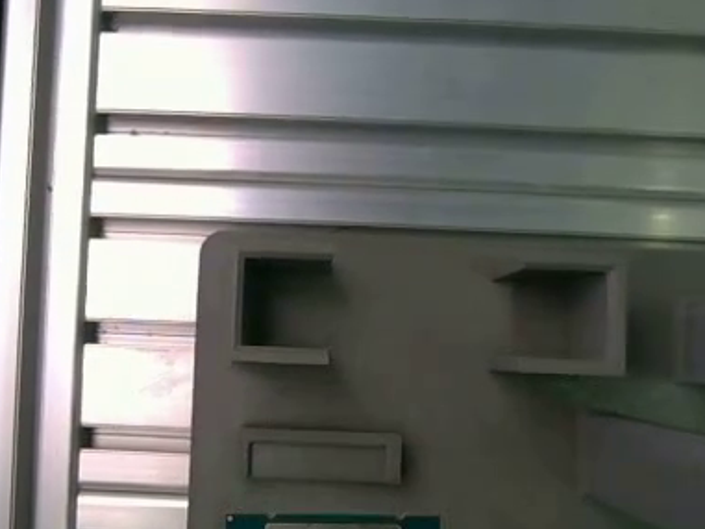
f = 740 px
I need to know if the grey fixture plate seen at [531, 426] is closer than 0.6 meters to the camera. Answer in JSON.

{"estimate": true}

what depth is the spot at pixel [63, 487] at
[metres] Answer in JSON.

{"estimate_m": 0.262}

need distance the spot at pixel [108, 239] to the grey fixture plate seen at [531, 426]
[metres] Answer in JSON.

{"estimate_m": 0.173}

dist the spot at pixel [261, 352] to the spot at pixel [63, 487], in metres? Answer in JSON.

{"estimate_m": 0.103}

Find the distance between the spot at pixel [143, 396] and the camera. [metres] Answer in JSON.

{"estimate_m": 0.269}

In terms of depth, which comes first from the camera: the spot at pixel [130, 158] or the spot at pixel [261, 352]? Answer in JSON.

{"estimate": "spot at pixel [261, 352]"}

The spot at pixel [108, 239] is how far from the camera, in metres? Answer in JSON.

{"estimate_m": 0.275}

